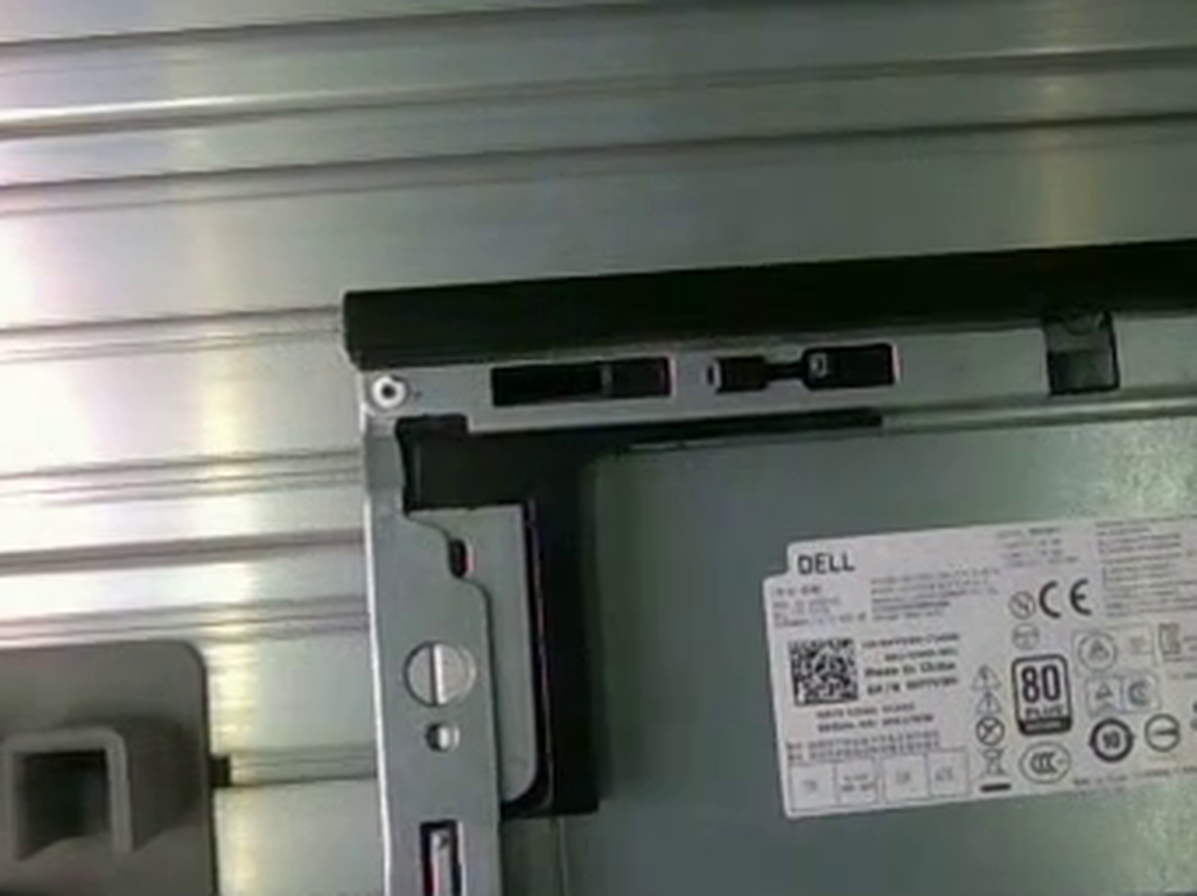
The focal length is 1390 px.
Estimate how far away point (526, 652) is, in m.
0.20
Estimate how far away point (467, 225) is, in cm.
38.0
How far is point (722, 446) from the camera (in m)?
0.22
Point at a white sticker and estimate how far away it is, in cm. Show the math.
Position in the image: (995, 659)
Edge pixels: (1004, 527), (1027, 792)
Span in the image = sqrt((1027 - 1004)^2 + (792 - 527)^2) = 266 px
Physical span ≈ 4.2 cm
Depth = focal length * physical span / span in the image = 1390 * 4.2 / 266 = 21.9 cm
